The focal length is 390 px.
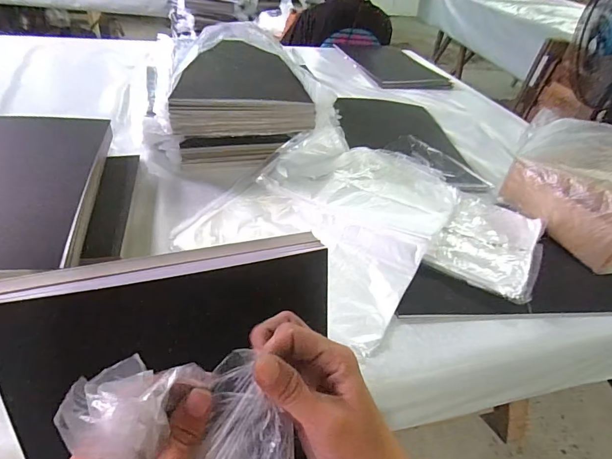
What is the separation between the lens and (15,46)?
3.192 feet

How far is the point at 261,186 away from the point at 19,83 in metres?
0.667

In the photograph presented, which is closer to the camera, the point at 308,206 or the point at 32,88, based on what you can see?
the point at 308,206

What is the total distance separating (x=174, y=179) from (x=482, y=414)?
3.805 ft

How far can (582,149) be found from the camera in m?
0.663

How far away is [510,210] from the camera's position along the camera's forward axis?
26.65 inches

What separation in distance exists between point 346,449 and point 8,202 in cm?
49.3

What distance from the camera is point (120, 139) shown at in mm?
736

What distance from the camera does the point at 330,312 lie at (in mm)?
489

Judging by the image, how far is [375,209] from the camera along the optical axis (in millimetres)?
635

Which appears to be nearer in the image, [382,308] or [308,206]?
[382,308]

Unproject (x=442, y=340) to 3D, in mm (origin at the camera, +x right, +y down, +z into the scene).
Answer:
(165, 134, 479)

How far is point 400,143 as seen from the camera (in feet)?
2.499

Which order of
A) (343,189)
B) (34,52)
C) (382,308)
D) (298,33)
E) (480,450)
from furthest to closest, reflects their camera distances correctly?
(298,33) → (480,450) → (34,52) → (343,189) → (382,308)

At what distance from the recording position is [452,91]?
1170mm

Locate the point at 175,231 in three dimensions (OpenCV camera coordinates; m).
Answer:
(-0.193, 0.003, 0.563)

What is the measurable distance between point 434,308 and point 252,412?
35.5cm

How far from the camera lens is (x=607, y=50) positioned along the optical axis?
1416 millimetres

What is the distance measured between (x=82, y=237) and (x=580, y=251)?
2.348ft

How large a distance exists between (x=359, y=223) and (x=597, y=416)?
1.201 metres

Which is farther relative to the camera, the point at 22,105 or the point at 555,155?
the point at 22,105

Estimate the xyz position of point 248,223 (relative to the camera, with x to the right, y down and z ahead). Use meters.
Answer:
(-0.091, -0.010, 0.603)

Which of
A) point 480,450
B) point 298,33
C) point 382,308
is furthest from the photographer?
point 298,33
